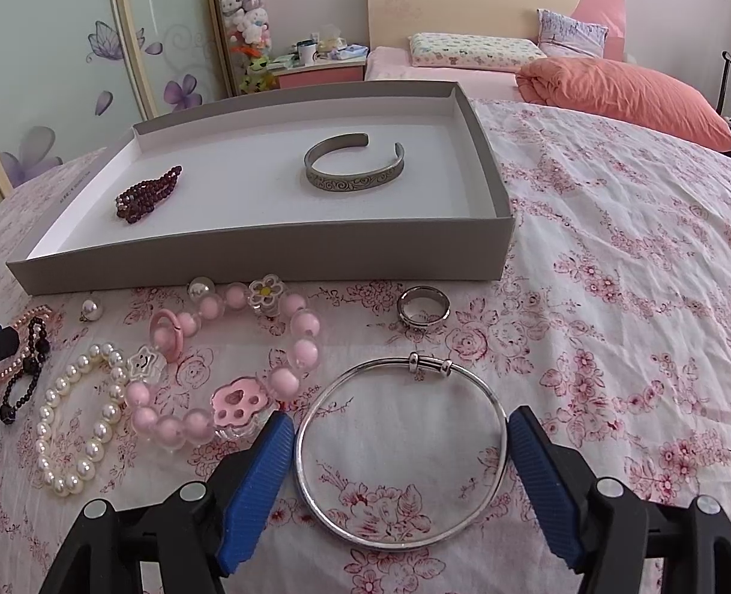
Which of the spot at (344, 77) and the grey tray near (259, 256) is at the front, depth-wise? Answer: grey tray near (259, 256)
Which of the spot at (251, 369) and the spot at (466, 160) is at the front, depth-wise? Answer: spot at (251, 369)
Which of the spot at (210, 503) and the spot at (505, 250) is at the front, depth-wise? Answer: spot at (210, 503)
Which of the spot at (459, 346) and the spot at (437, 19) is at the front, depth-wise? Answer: spot at (459, 346)
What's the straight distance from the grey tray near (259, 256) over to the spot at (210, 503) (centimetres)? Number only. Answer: 11
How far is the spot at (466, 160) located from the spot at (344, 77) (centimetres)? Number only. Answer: 173
